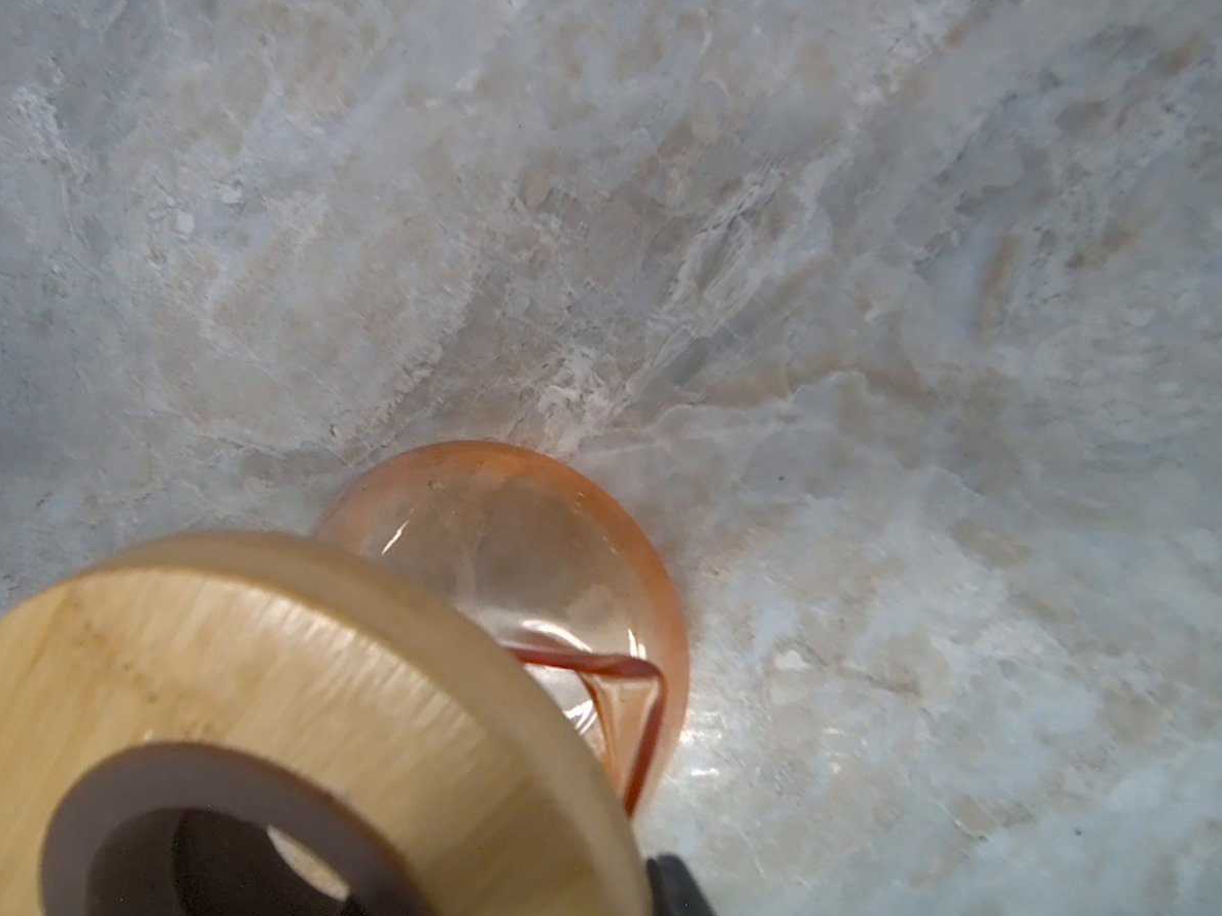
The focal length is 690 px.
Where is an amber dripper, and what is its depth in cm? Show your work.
Pixel: (475, 519)
Opposite edges: (396, 457), (684, 711)
Size in pixels = √((684 − 396)² + (711 − 457)²) = 384 px
Actual size ≈ 9.9 cm
Distance = focal length × actual size ÷ size in pixels = 690 × 9.9 ÷ 384 = 17.8 cm
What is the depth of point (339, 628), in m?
0.070
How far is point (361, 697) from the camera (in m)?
0.070
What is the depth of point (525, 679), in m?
0.078
